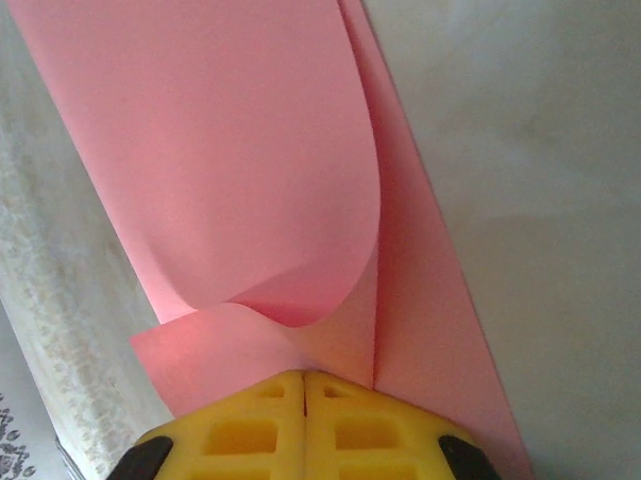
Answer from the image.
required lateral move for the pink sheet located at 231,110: left
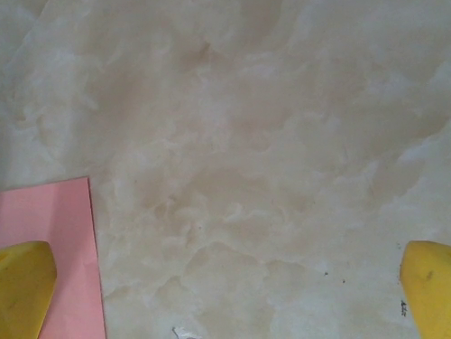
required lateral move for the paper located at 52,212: left
